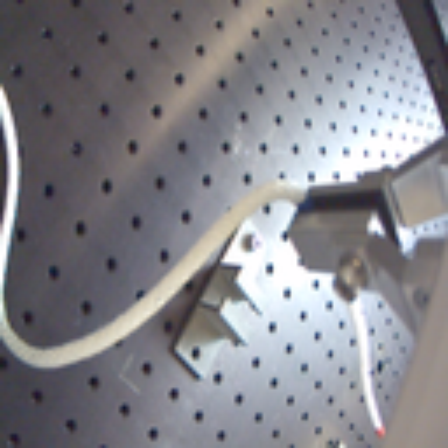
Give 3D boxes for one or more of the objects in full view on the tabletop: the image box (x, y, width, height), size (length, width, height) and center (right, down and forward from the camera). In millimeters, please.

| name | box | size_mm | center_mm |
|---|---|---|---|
| metal bracket | [175, 220, 91, 158] | [81, 40, 26] | [8, 39, 226] |

